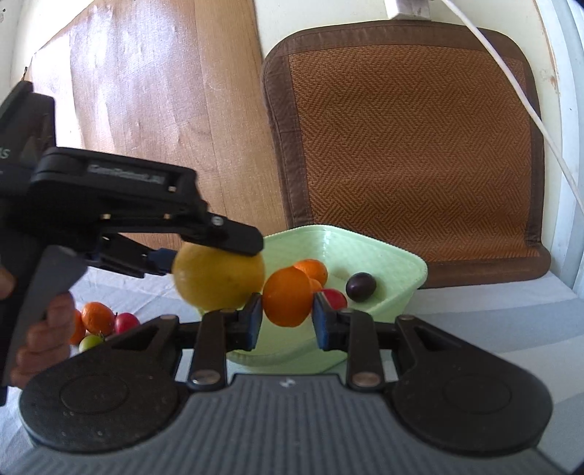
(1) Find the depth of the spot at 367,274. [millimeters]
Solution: 238 mm
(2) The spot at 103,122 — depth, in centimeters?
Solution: 38.9 cm
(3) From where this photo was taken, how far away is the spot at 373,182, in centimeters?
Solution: 31.1 cm
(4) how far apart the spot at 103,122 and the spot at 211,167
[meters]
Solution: 0.260 m
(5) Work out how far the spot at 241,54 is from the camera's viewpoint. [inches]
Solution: 11.8 in
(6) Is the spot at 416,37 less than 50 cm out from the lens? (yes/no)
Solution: yes
